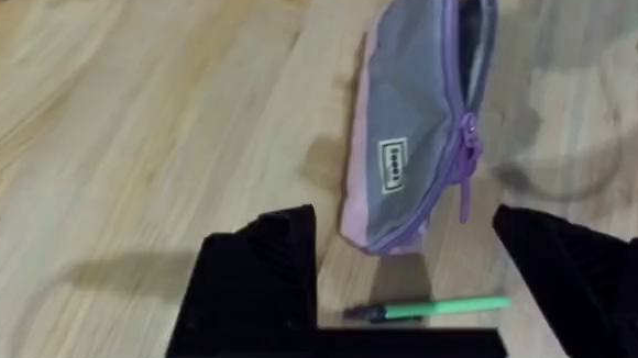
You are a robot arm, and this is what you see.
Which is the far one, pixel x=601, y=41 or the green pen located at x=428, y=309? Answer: pixel x=601, y=41
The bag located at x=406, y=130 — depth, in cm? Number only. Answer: 27.7
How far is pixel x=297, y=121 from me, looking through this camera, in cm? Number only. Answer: 34.2
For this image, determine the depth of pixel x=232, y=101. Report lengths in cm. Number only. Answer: 33.3
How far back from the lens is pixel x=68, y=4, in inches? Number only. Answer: 12.7
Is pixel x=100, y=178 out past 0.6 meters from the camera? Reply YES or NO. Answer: NO
